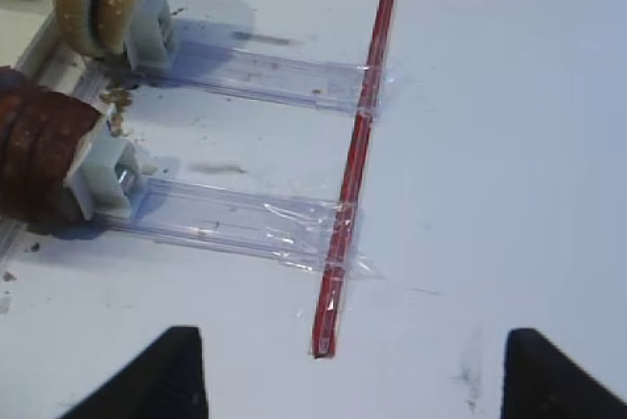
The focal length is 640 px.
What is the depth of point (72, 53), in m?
0.40
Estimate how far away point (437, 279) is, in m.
0.33
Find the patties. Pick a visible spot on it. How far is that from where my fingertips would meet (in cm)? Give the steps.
Where the fingertips would meet: at (354, 377), depth ≈ 11.9 cm
Patties: at (17, 146), depth ≈ 28.4 cm
Ahead = object depth - fingertip depth = 28.4 - 11.9 = 16.5 cm
Right of the fingertips ≈ -14.8 cm
Down from the fingertips ≈ -5.6 cm
Straight-line distance = √(ahead² + right² + down²) = √(16.5² + (-14.8)² + (-5.6)²) = 22.9 cm
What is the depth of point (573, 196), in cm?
36.3
